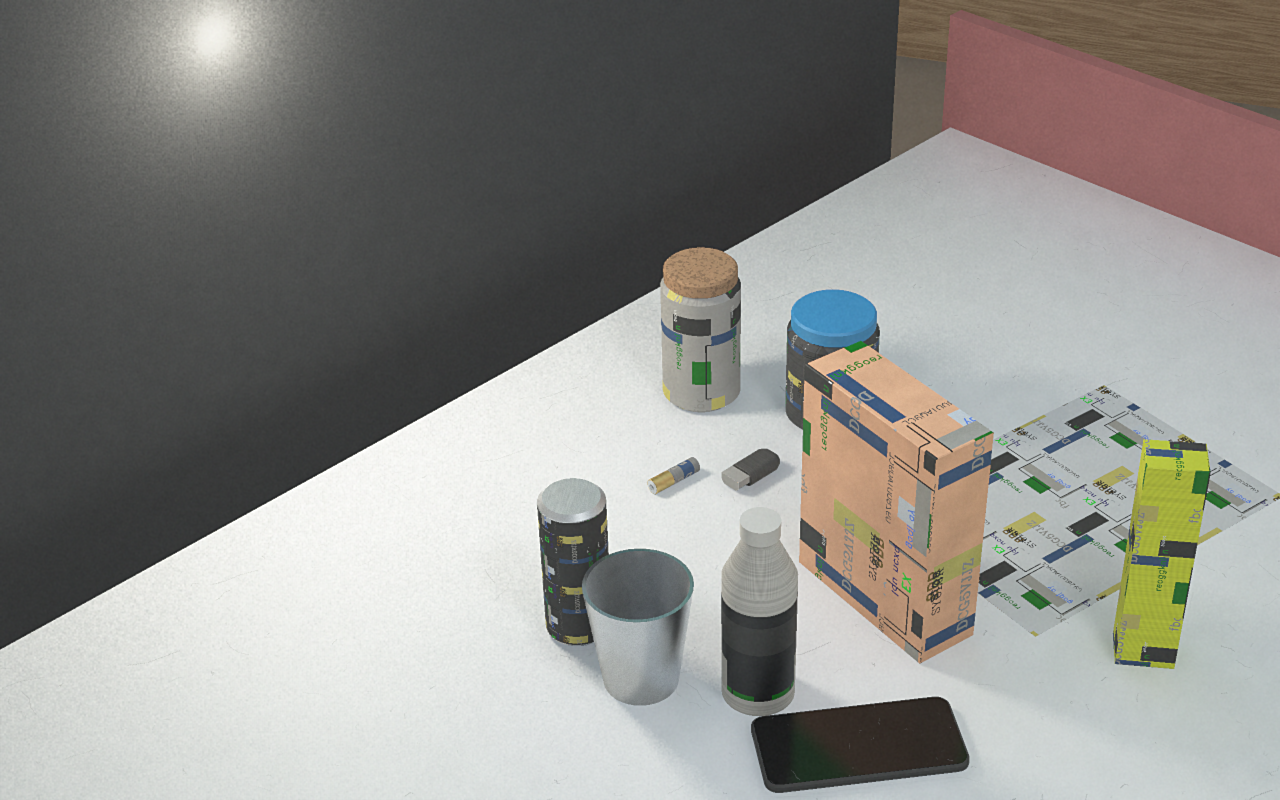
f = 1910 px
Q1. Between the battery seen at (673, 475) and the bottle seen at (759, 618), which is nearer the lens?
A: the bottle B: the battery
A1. A

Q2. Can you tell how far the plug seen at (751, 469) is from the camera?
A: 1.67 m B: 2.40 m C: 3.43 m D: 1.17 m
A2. A

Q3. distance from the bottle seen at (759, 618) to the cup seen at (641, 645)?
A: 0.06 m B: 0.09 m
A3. B

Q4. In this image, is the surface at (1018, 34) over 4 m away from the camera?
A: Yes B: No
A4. B

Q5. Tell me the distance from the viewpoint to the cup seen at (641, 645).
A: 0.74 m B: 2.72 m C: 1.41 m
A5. C

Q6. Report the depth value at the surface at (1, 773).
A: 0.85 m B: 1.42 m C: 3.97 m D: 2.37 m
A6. B

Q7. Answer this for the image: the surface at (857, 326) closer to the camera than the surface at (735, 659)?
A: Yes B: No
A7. B

